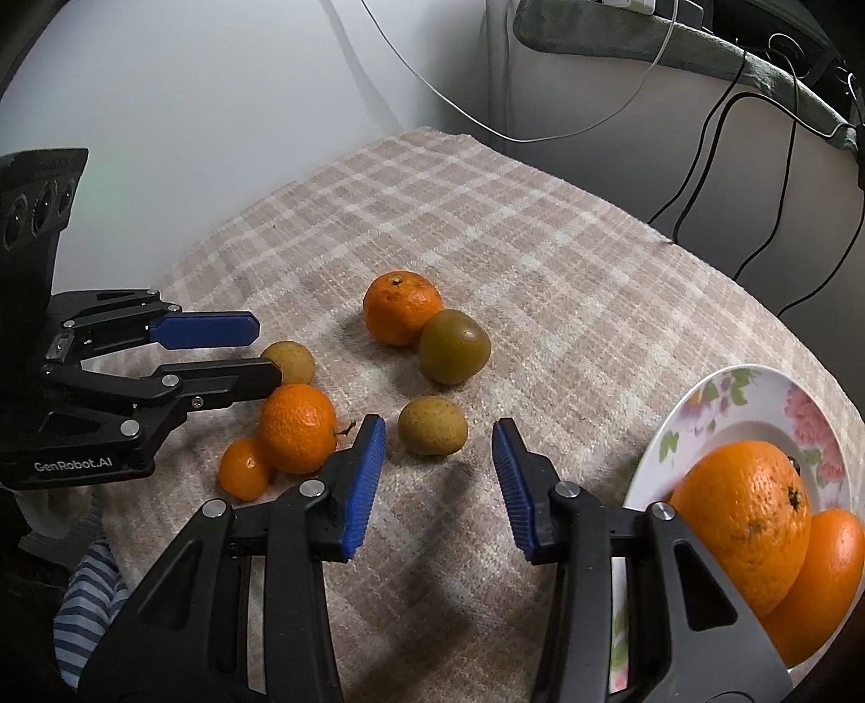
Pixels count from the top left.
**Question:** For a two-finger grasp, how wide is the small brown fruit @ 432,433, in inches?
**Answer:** Probably around 1.1 inches.

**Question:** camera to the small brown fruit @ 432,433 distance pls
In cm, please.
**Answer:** Close to 12.3 centimeters.

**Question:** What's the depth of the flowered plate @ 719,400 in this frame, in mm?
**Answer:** 106 millimeters or so.

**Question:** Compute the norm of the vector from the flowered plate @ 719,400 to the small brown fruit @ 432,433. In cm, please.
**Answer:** Around 12.9 centimeters, point to point.

